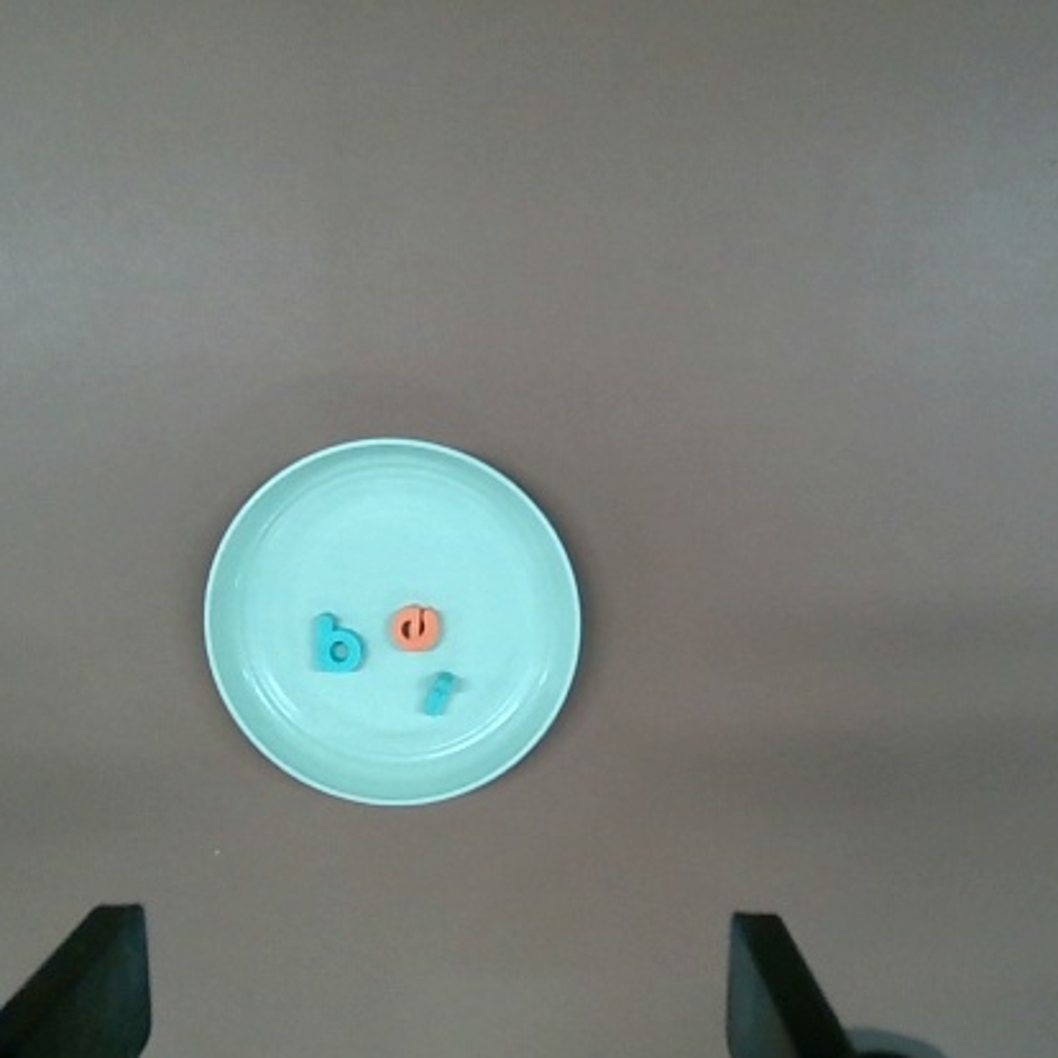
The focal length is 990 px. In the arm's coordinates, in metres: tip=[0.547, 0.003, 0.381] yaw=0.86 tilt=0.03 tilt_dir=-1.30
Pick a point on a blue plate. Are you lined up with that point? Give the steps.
Blue plate: at (366, 530)
Where the gripper would land: (498, 586)
Error right in the image ≈ -0.070 m
Error up in the image ≈ 0.031 m
Image right, in the arm's axes = (cos(yaw), sin(yaw)) = (cos(0.86), sin(0.86)) = (0.652, 0.758)
Image up, in the arm's axes = (-sin(yaw), cos(yaw)) = (-0.758, 0.652)
Move = error right × image right + error up × image up = -0.070 × (0.652, 0.758) + 0.031 × (-0.758, 0.652) = (-0.069, -0.033) m
New position = tip + move = (0.547, 0.003) + (-0.069, -0.033) = (0.478, -0.030) m
Length of the move = √((-0.069)² + (-0.033)²) = 0.076 m
Lined up (within 0.02 m)? 0.076 ≥ 0.02, so no
